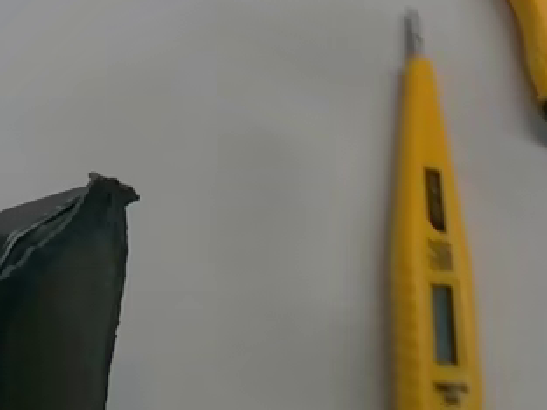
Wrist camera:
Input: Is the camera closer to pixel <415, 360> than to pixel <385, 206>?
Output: Yep
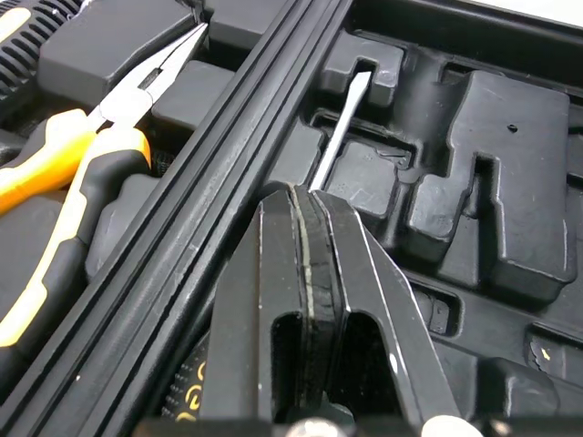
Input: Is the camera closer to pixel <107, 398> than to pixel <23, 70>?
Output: Yep
